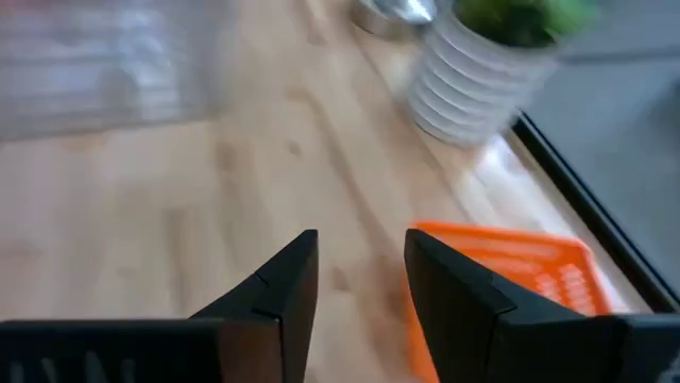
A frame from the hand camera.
Tell me if the plant pot seen at <478, 78> is up or down from the orange basket seen at <542, 261> in this photo. Answer in JSON.
Answer: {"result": "up"}
hey, quick one: which side does the orange basket seen at <542, 261> need to scoot toward to be centred horizontally in the picture? Answer in JSON.
Answer: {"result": "left"}
Is the plant pot seen at <478, 78> too broad to fit between fingers with a 22 cm opening? Answer in JSON.
Answer: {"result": false}
With the gripper camera fixed, should the plant pot seen at <478, 78> be shifted right or left to centre it horizontally? Answer in JSON.
Answer: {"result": "left"}
